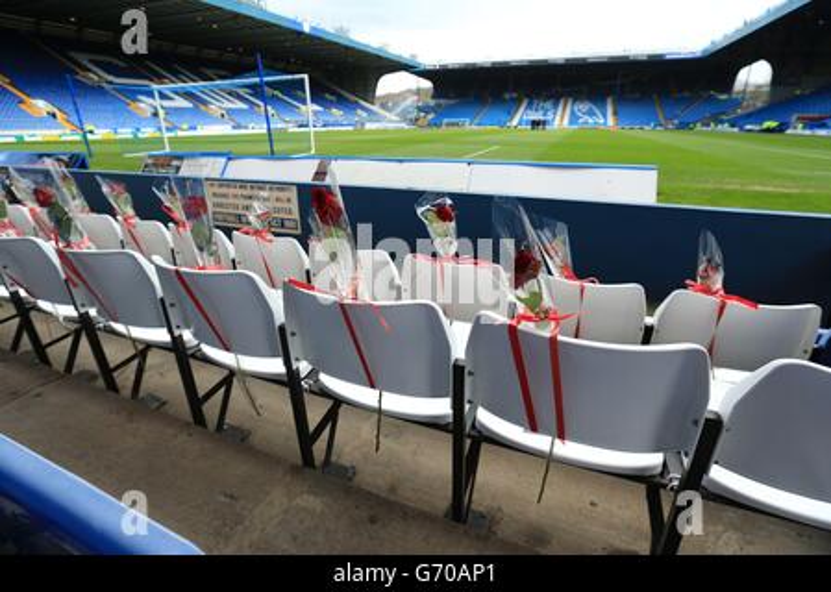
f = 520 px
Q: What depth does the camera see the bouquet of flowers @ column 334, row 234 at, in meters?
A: About 1.65 m.
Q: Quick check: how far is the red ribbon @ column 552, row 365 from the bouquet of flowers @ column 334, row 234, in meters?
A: About 0.81 m apart.
